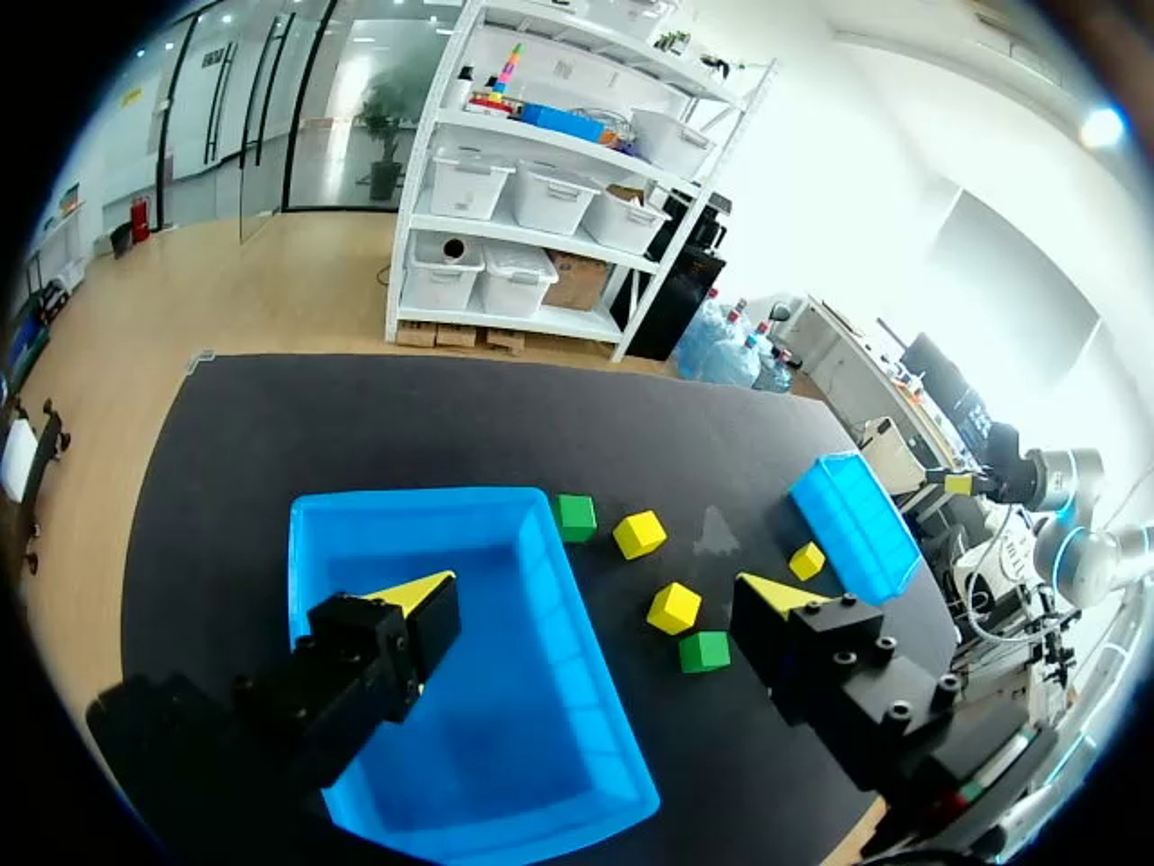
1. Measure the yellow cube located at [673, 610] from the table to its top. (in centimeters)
2.9 centimetres.
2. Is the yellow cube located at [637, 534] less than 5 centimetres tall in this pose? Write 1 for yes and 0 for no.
1
